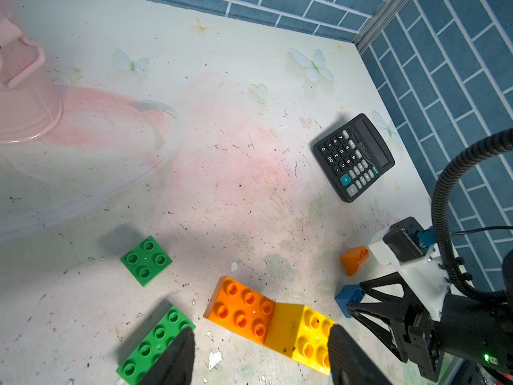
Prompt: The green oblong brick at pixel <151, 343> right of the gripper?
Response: No.

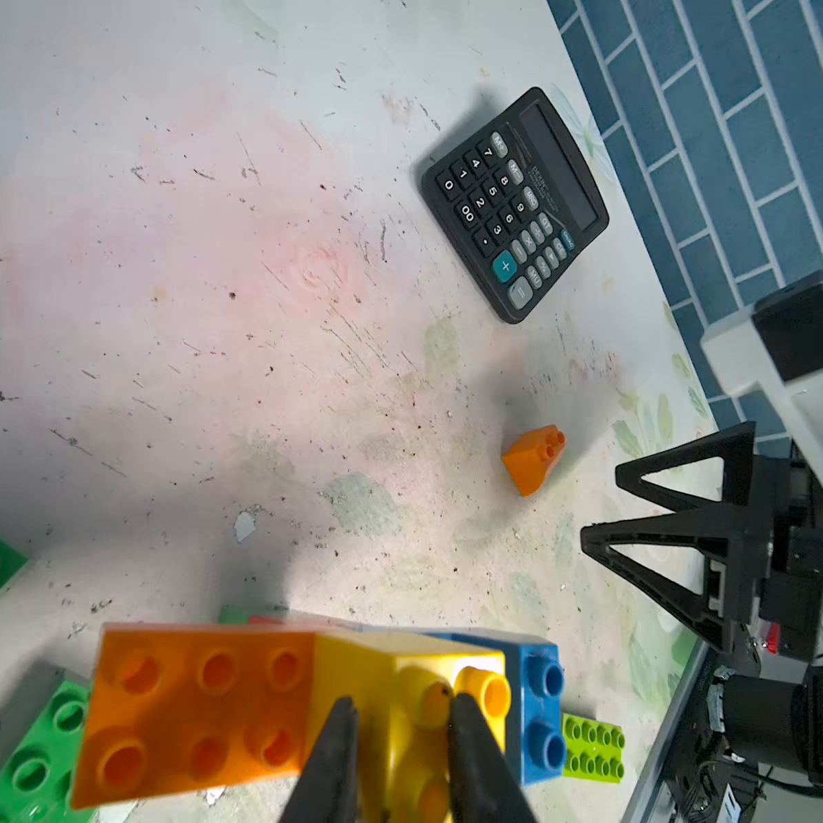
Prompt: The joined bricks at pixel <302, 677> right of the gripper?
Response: No.

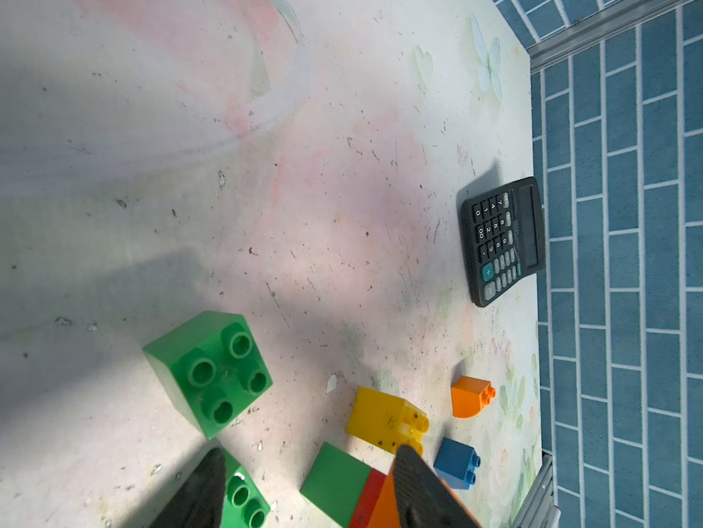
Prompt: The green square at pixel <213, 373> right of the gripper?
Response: No.

